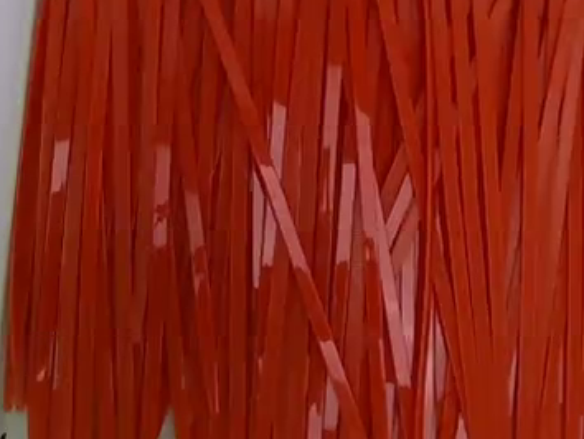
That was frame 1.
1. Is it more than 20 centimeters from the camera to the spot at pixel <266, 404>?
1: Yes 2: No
1
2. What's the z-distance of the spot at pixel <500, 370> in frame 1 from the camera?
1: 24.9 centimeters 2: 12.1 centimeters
1
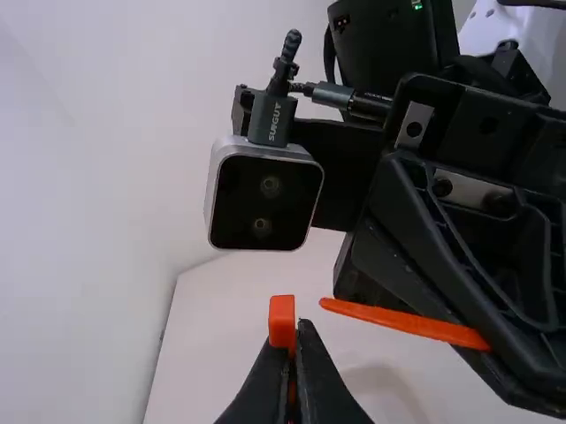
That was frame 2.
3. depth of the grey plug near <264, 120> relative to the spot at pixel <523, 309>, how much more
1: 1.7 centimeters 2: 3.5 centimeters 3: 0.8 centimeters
2
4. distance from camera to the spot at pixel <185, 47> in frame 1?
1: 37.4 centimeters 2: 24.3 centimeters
2
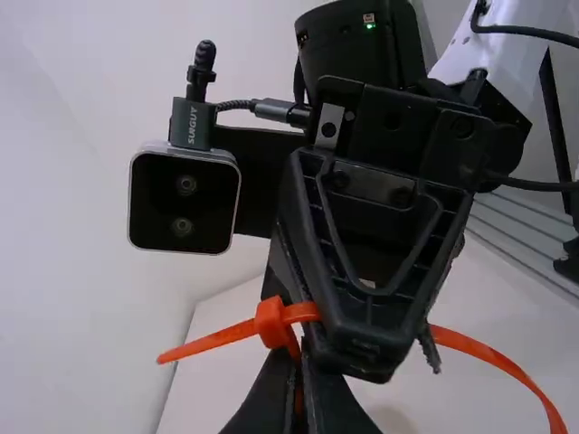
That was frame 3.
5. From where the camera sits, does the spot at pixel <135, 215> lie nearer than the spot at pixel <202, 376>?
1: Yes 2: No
1
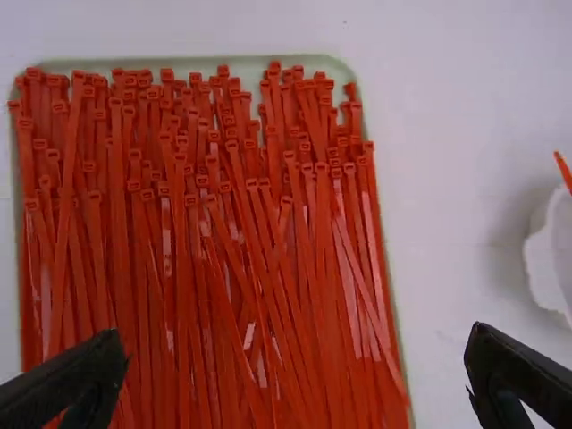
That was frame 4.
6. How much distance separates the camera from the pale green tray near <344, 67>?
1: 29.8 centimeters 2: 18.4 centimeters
1
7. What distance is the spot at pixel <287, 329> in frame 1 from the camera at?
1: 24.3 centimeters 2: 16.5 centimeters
1
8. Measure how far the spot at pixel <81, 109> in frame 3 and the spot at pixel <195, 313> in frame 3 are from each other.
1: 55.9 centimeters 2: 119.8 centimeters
1
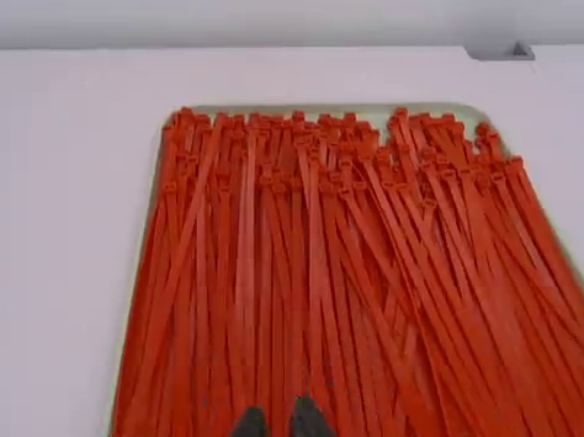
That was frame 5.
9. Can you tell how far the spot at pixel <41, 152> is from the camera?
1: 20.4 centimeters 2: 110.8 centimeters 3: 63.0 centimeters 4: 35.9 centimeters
4
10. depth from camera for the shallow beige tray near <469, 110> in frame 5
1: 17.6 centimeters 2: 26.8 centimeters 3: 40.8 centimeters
3
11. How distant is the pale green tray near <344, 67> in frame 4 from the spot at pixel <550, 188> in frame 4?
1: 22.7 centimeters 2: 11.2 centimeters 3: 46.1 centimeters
1
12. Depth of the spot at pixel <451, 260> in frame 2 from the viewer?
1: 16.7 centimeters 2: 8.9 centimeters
2
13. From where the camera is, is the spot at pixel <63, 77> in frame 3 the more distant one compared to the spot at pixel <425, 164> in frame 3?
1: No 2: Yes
2
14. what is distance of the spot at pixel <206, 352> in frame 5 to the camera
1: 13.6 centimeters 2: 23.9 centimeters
2
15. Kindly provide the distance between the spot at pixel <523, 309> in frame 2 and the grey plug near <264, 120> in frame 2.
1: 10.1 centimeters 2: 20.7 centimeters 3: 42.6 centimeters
1
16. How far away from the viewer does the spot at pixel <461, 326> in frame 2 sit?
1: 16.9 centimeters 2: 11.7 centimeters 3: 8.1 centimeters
3
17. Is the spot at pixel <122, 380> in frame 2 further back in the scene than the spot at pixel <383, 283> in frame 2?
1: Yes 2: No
1
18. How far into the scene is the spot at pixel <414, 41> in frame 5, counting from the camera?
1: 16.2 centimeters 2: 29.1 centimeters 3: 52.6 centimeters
3
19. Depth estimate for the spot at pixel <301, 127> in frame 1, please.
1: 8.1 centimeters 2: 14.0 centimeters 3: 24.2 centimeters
3
